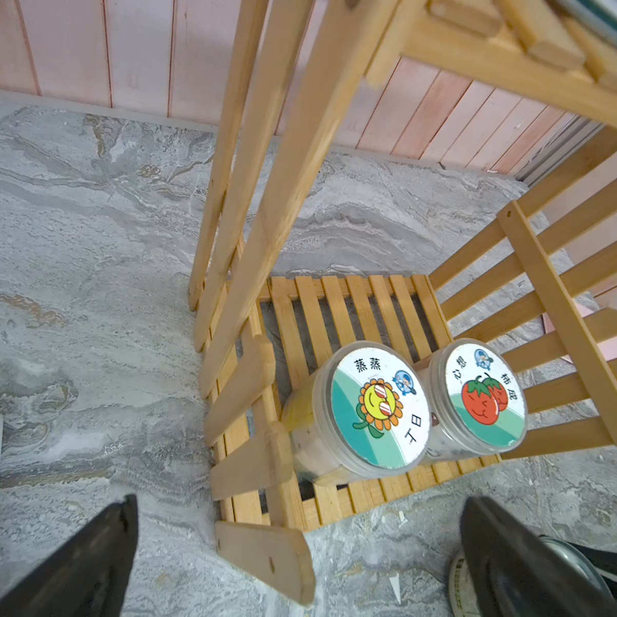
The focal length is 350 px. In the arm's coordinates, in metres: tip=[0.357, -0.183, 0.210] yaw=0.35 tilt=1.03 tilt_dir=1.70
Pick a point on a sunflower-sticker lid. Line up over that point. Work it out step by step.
Sunflower-sticker lid: at (381, 414)
Spot straight below the gripper: (205, 521)
Offset right in the image ≈ 0.089 m
Offset up in the image ≈ 0.055 m
Image right, in the arm's axes = (cos(yaw), sin(yaw)) = (cos(0.35), sin(0.35)) = (0.939, 0.343)
Image up, in the arm's axes = (-sin(yaw), cos(yaw)) = (-0.343, 0.939)
Move = offset right * image right + offset up * image up = 0.089 * (0.939, 0.343) + 0.055 * (-0.343, 0.939) = (0.065, 0.082) m
New position = tip + move = (0.357, -0.183) + (0.065, 0.082) = (0.422, -0.101) m
Length of the move = sqrt(0.065^2 + 0.082^2) = 0.105 m
Already lined up (within 0.02 m)? 0.105 >= 0.02, so no
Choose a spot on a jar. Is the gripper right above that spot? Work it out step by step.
Jar: at (474, 391)
Spot straight below the gripper: (205, 521)
Offset right in the image ≈ 0.170 m
Offset up in the image ≈ 0.078 m
Image right, in the arm's axes = (cos(yaw), sin(yaw)) = (cos(0.35), sin(0.35)) = (0.939, 0.343)
Image up, in the arm's axes = (-sin(yaw), cos(yaw)) = (-0.343, 0.939)
Move = offset right * image right + offset up * image up = 0.170 * (0.939, 0.343) + 0.078 * (-0.343, 0.939) = (0.133, 0.132) m
New position = tip + move = (0.357, -0.183) + (0.133, 0.132) = (0.490, -0.051) m
Length of the move = sqrt(0.133^2 + 0.132^2) = 0.187 m
Lined up (within 0.02 m)? 0.187 >= 0.02, so no
